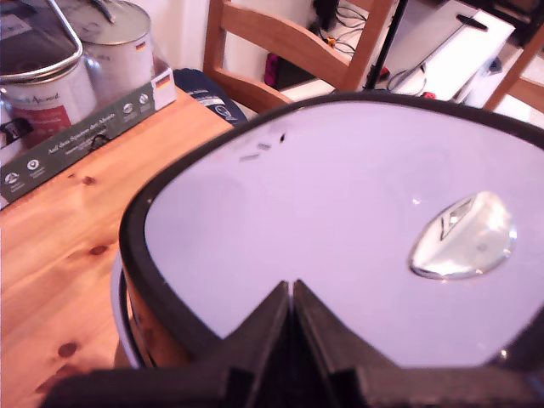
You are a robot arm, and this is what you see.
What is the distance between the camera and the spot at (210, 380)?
0.056m
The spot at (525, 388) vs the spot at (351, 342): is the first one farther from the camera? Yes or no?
no
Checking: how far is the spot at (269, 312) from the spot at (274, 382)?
0.018m
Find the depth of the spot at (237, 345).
0.088m
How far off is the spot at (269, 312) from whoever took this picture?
0.106m
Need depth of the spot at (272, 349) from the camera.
0.091m
